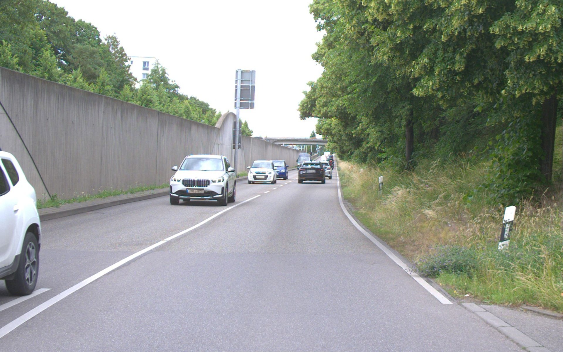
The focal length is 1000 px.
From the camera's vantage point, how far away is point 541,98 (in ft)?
54.3

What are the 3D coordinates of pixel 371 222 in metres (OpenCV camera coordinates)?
(2.16, 1.18, 23.77)

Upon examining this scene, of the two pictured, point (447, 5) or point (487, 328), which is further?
point (447, 5)

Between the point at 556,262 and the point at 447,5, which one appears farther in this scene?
the point at 447,5

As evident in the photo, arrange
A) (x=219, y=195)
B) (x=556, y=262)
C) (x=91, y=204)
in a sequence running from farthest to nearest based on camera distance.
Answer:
(x=219, y=195) > (x=91, y=204) > (x=556, y=262)

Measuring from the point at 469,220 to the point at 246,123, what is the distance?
183ft

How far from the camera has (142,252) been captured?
15900 mm

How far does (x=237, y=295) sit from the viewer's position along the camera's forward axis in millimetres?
11075

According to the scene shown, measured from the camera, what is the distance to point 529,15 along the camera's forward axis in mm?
14454

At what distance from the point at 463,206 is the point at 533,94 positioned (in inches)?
132

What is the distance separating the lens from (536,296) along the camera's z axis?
10.7 metres

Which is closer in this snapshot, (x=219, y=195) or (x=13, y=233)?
(x=13, y=233)

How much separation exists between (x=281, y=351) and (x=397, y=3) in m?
10.2

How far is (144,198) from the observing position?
111 feet

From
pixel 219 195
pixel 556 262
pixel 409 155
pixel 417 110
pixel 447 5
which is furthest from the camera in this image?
pixel 409 155

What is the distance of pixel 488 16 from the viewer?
15.2 m

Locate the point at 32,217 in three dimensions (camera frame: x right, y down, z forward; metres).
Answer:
(-2.65, 0.48, 10.79)

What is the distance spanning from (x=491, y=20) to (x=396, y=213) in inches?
379

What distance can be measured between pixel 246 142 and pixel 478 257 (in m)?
61.4

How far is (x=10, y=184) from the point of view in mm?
10365

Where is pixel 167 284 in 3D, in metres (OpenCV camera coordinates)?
(-1.34, 1.33, 11.97)

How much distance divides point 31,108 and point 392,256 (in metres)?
12.2

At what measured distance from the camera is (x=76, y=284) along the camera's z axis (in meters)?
11.7
